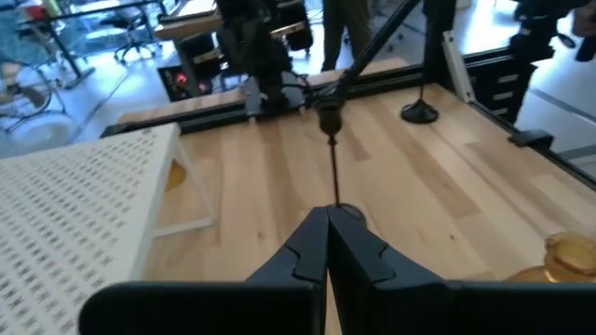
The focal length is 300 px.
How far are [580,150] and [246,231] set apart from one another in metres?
2.145

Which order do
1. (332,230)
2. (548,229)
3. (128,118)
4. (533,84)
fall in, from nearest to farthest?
1. (332,230)
2. (548,229)
3. (128,118)
4. (533,84)

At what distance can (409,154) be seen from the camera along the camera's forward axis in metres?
0.505

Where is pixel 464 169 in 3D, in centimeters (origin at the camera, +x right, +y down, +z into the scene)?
(24.9, -0.1, 45.4)

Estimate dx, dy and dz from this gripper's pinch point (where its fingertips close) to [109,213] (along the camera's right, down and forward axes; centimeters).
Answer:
(-16.2, 1.5, 12.9)

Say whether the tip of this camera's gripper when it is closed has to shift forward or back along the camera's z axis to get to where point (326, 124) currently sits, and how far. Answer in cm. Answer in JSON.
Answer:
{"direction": "forward", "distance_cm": 18.9}

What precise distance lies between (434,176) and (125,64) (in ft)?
17.300

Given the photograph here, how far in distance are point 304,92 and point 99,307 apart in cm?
69.7

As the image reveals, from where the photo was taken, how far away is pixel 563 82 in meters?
2.330

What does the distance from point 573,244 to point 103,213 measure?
0.371 m

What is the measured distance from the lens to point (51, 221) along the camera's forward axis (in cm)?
24.1

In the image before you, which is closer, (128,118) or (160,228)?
(160,228)

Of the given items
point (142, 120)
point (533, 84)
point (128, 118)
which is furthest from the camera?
point (533, 84)

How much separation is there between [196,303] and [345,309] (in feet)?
0.177

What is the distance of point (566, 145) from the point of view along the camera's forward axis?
176.7 centimetres

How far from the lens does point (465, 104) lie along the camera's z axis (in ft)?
1.983

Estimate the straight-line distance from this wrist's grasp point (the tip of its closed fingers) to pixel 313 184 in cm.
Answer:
37.0

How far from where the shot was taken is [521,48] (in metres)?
0.702

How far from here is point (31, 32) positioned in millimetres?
3664

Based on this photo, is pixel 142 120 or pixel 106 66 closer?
pixel 142 120

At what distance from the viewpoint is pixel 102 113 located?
3.168 meters

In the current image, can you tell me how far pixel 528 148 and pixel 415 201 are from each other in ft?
0.723

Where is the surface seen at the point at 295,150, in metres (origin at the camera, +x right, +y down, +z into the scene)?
(-0.008, -0.038, 0.562)

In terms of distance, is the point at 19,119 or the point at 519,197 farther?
the point at 19,119

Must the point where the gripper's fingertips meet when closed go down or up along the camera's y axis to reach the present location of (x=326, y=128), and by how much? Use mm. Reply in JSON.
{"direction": "up", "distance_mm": 61}

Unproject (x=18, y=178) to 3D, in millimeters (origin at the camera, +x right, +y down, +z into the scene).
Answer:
(-285, 8, 302)

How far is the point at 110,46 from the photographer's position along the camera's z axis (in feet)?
15.012
